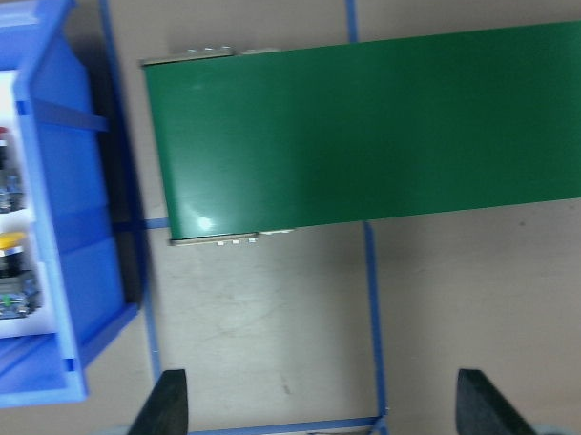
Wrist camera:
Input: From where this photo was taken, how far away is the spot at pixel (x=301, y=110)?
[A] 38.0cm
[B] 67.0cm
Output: A
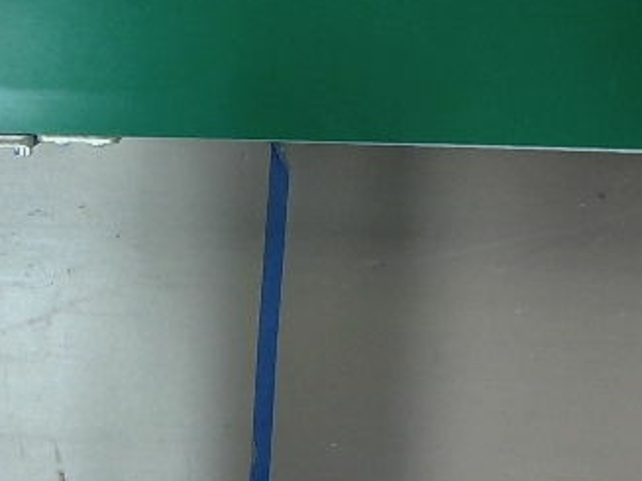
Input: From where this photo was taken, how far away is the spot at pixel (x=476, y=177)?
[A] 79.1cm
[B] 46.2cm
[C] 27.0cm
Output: B
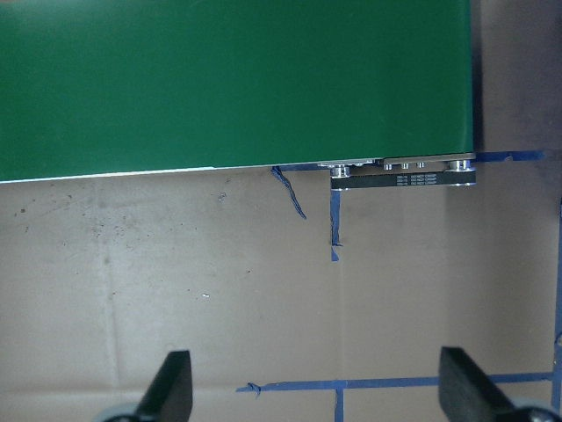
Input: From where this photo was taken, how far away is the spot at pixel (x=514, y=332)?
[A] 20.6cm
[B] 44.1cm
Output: B
